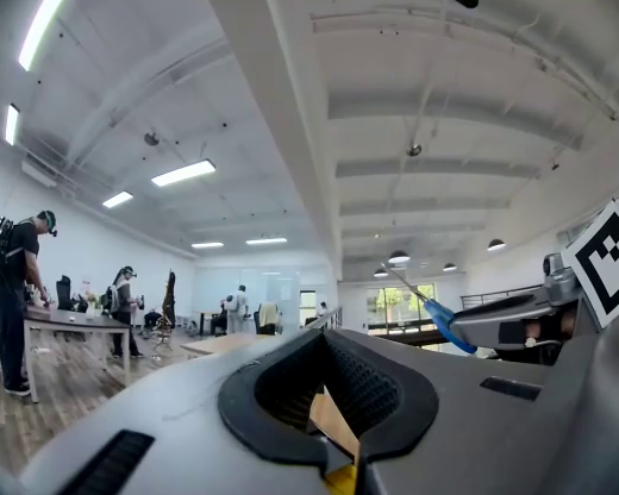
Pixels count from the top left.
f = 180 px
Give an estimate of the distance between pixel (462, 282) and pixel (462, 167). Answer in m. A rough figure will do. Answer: approximately 5.4m
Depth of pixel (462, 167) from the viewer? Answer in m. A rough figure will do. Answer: approximately 2.9m
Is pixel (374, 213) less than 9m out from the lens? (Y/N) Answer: Y
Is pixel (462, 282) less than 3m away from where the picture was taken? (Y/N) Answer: N
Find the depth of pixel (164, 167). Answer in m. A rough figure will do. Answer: approximately 2.9m
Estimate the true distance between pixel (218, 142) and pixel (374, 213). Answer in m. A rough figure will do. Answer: approximately 3.8m
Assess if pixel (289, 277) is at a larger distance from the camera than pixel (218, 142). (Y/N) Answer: Y
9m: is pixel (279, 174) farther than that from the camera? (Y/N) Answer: N
